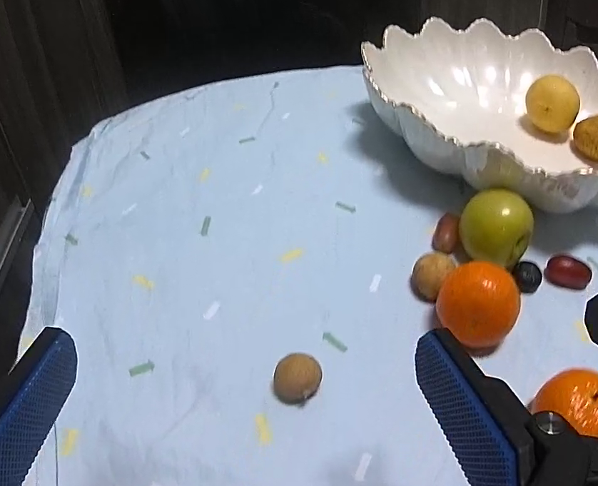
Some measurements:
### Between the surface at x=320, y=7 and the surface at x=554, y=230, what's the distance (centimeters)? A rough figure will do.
63 centimetres

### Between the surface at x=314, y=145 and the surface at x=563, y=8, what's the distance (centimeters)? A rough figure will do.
80 centimetres

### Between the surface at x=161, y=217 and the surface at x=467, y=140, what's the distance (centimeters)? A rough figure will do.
26 centimetres

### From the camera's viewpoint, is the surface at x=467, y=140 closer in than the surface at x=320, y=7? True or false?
true

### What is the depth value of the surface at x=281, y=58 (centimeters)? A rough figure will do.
79 centimetres

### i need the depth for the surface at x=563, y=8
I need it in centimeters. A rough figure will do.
73 centimetres

